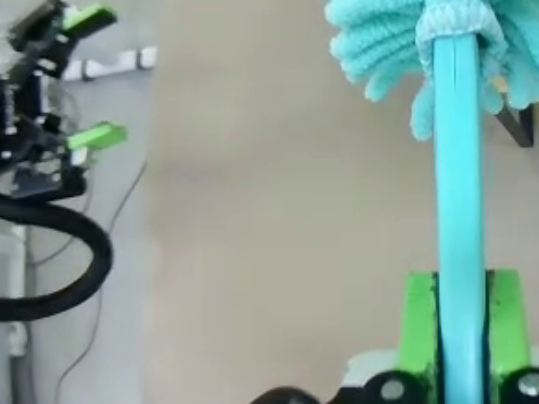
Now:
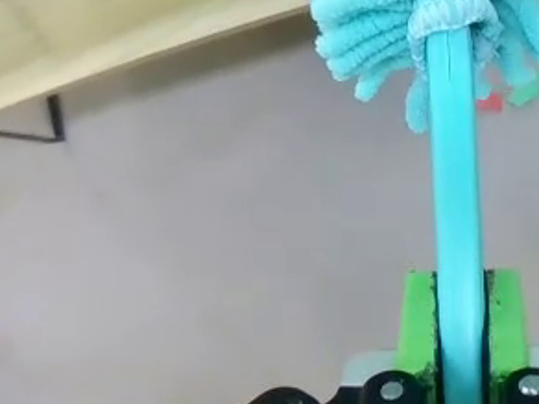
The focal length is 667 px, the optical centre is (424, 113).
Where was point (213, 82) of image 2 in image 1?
out of view
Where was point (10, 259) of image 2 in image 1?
[416, 267]
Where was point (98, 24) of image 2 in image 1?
out of view
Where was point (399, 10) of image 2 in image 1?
moved
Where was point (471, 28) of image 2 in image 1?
moved
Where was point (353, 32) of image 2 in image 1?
moved
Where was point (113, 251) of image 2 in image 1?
out of view
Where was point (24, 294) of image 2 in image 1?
hidden
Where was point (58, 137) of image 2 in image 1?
[523, 140]
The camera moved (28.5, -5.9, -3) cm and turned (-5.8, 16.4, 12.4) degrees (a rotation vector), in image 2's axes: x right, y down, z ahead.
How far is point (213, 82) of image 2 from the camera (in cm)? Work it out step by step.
In image 1: out of view, so can't triangulate
Depth: about 59.7 cm
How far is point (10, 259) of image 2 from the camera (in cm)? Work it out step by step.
In image 1: (416, 267)
Lens distortion: too large to triangulate
Depth: about 58.9 cm
